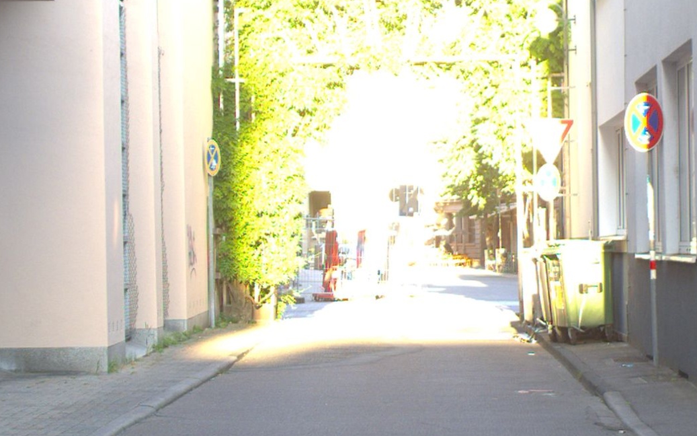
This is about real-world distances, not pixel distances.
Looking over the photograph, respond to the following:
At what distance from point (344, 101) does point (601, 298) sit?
478 inches

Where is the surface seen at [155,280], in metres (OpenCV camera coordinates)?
(-2.52, 0.80, 30.11)

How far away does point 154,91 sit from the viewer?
30110 millimetres

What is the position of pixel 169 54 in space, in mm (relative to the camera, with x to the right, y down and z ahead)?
(-2341, -2110, 30140)

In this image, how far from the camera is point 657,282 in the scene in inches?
1070

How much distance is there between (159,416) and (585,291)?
11630 millimetres

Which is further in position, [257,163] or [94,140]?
[257,163]

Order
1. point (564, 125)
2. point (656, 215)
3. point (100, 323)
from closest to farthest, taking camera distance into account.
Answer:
point (100, 323), point (656, 215), point (564, 125)

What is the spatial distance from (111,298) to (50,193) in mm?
1304

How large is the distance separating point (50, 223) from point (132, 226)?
3.26ft

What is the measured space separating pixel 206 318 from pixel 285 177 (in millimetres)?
6214

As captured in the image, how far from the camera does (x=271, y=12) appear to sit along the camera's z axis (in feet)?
133

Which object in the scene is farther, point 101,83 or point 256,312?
point 256,312

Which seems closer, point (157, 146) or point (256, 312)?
point (157, 146)

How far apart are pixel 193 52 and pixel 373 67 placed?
283 inches

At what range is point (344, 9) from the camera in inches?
1600

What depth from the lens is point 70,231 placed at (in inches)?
982

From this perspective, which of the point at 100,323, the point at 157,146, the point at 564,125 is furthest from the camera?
the point at 564,125

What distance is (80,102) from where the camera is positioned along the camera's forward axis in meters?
25.0

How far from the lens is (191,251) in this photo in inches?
1359

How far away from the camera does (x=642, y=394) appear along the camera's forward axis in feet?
70.2

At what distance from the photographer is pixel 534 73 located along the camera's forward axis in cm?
4059

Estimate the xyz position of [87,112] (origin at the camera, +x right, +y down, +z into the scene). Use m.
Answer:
(-2.82, -1.13, 24.93)
